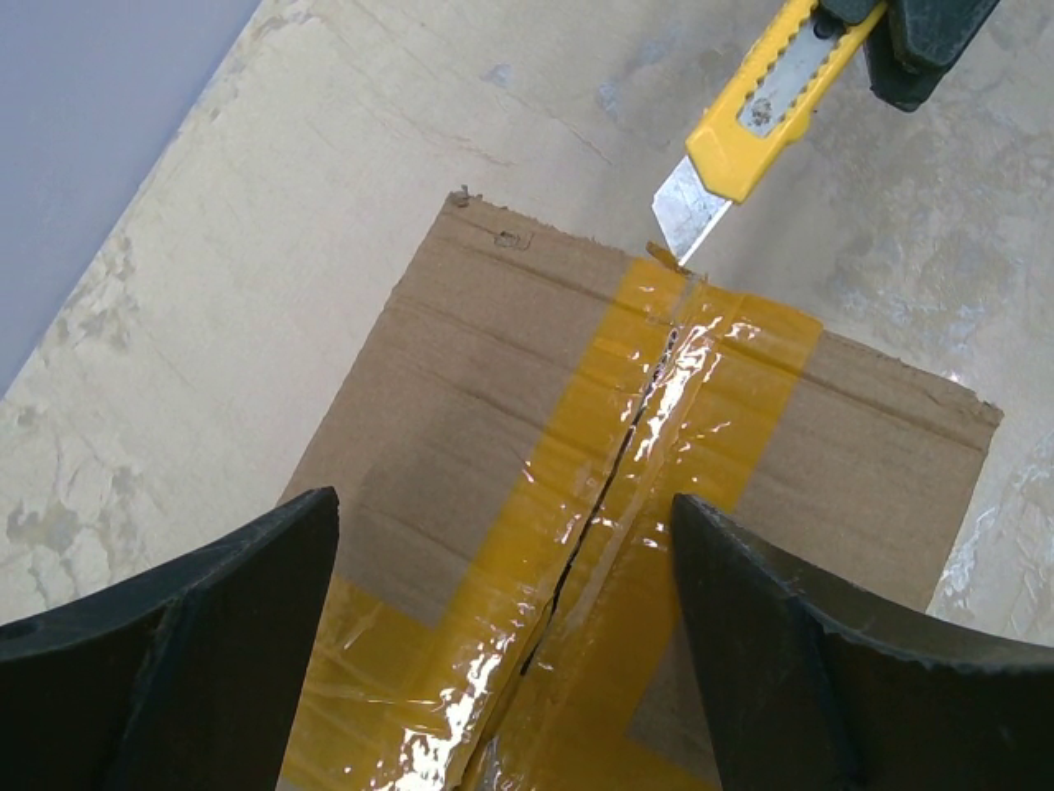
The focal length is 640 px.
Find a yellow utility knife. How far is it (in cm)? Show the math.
Location: (760, 114)
Edges: (723, 91), (793, 141)
Size in pixels = √((793 - 723)² + (141 - 91)²) = 86 px
Real size ≈ 2.3 cm
Distance = focal length · real size / size in pixels = 640 · 2.3 / 86 = 17.1 cm
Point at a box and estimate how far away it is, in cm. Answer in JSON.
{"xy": [547, 383], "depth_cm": 16.3}
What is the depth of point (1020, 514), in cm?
30.4
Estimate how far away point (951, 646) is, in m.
0.065
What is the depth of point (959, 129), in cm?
34.6
